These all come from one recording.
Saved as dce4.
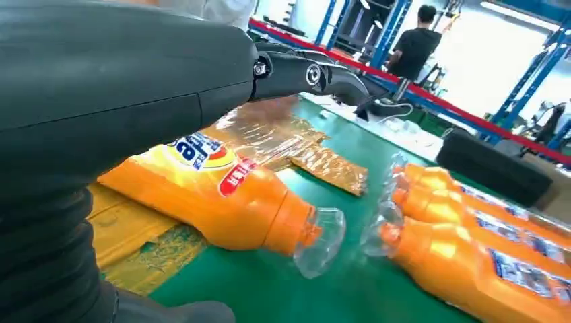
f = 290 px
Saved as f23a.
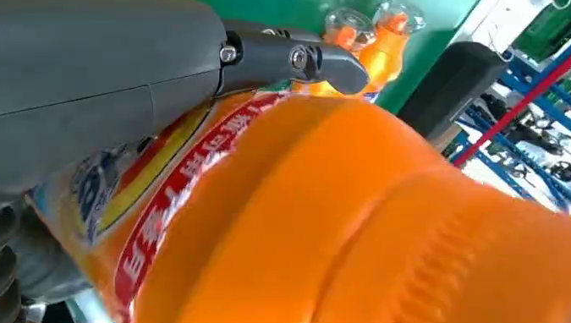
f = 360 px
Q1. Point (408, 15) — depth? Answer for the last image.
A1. 47.7 cm

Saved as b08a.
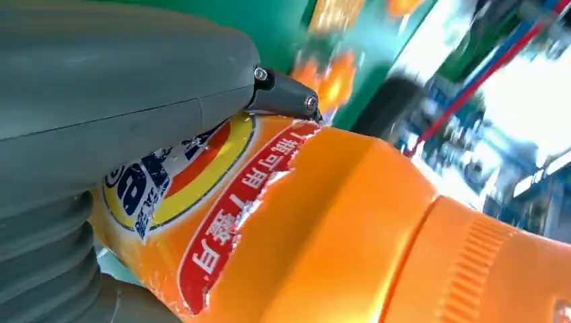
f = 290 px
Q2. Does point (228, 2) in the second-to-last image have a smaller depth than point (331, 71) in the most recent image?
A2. yep

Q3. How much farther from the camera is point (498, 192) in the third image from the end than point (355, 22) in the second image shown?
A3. 23.6 cm

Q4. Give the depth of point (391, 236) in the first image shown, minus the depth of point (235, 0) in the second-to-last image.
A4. -4.4 cm

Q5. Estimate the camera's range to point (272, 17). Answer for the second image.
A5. 36.0 cm

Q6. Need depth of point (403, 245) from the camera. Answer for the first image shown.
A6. 27.2 cm

